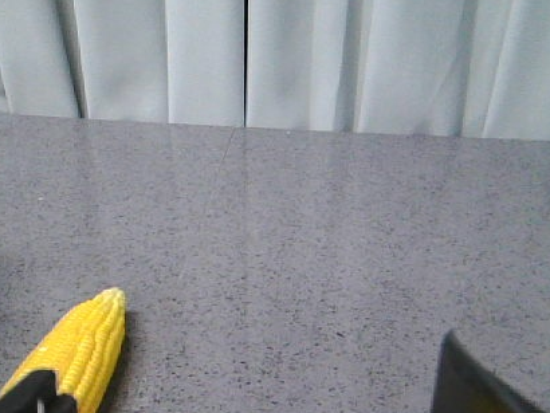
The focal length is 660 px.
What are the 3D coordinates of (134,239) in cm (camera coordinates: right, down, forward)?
(-11.9, 2.8, 55.5)

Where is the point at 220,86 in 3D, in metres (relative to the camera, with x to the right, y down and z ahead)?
(-0.063, -0.138, 0.761)

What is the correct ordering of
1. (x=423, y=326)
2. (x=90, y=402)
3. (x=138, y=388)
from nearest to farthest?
1. (x=90, y=402)
2. (x=138, y=388)
3. (x=423, y=326)

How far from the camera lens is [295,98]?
0.766 meters

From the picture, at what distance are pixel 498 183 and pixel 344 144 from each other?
0.552 ft

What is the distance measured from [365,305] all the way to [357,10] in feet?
1.197

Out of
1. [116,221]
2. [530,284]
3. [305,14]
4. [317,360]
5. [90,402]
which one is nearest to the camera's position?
[90,402]

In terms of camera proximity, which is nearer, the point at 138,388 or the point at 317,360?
the point at 138,388

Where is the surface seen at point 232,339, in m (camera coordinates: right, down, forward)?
(-0.029, 0.091, 0.447)

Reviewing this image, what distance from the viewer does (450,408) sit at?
106 millimetres

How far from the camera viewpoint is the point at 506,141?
2.492 feet

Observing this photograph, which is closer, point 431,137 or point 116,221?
point 116,221

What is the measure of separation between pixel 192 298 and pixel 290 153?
273mm

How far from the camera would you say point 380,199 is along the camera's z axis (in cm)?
63.3

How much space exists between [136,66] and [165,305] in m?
0.379

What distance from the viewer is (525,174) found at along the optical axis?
68.5 cm

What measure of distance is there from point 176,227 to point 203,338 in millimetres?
151

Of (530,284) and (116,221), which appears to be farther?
(116,221)

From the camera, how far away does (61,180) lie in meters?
0.647

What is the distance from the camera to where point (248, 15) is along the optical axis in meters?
0.722

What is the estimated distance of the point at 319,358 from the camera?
17.03 inches

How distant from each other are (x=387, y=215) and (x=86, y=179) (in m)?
0.295

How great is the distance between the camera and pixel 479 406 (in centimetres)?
9.5
